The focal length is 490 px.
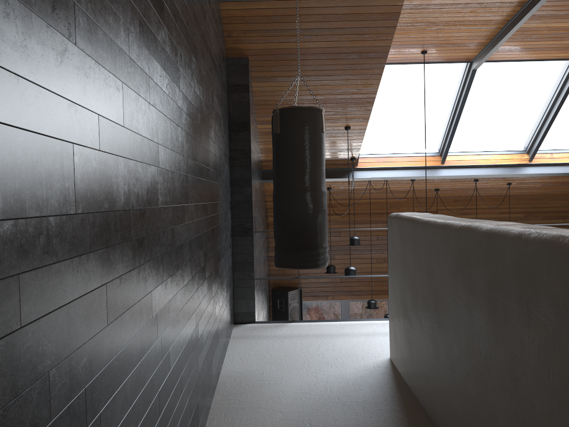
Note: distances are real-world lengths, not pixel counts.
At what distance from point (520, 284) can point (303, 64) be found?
3.82 meters

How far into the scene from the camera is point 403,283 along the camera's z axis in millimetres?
3239

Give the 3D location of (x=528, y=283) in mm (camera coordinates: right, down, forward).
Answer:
(773, 224, 1563)

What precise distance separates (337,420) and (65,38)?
243cm

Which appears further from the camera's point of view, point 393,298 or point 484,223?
point 393,298

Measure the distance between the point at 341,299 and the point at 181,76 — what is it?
7887mm

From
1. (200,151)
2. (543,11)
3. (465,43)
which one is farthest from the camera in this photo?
(465,43)

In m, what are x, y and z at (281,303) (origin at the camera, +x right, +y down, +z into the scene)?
(-0.05, 1.68, 9.04)

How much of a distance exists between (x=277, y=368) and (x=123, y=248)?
256cm

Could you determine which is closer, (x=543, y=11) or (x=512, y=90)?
(x=543, y=11)

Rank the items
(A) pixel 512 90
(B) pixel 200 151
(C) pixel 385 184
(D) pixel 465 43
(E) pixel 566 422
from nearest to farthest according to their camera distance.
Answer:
(E) pixel 566 422
(B) pixel 200 151
(D) pixel 465 43
(A) pixel 512 90
(C) pixel 385 184

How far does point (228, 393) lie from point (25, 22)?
2.77 meters

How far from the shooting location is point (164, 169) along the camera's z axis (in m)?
1.80

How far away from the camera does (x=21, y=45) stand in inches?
30.5

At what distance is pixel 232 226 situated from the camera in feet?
16.0

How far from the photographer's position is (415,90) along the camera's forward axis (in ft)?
21.5

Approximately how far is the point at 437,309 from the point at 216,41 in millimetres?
2617

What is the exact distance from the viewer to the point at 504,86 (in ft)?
21.4

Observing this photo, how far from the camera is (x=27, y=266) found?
2.55 feet

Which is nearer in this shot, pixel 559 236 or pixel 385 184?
pixel 559 236

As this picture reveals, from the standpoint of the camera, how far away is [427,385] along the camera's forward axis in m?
2.76

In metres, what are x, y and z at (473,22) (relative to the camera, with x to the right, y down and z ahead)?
(1.95, -1.96, 5.08)

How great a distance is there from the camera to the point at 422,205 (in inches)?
350
